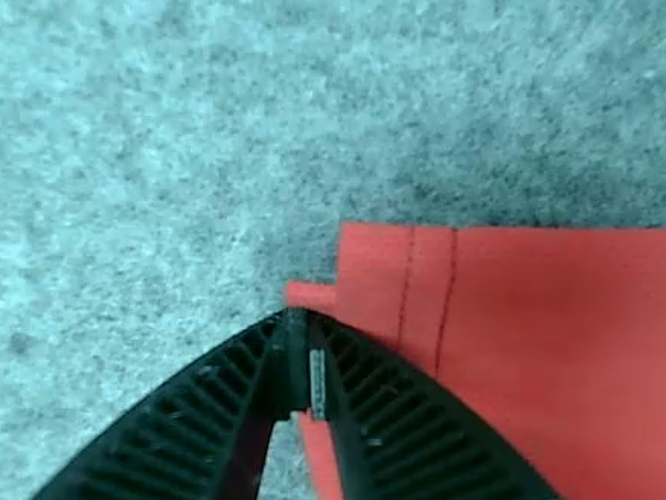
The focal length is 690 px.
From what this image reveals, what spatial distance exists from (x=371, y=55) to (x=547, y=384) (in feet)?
0.211

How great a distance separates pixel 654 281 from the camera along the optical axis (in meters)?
0.113

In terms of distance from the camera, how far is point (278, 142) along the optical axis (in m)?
0.103

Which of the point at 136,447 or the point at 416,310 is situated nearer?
the point at 136,447

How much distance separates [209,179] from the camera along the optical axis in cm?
10.5

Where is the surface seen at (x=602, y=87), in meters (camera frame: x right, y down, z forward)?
(0.039, -0.024, 0.101)

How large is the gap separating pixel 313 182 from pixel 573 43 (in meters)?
0.043

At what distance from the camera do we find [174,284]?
113mm

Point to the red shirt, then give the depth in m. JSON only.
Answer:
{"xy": [624, 372], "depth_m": 0.120}

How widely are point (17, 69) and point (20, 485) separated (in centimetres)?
7.7

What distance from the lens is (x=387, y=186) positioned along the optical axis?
0.106m

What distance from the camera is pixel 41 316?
11.5cm

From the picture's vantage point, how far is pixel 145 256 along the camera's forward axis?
0.363ft

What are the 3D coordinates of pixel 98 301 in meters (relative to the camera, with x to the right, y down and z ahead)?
(-0.038, 0.008, 0.114)

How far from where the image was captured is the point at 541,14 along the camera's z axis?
0.315 feet

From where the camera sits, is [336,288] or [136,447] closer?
[136,447]

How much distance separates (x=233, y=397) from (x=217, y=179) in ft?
0.106
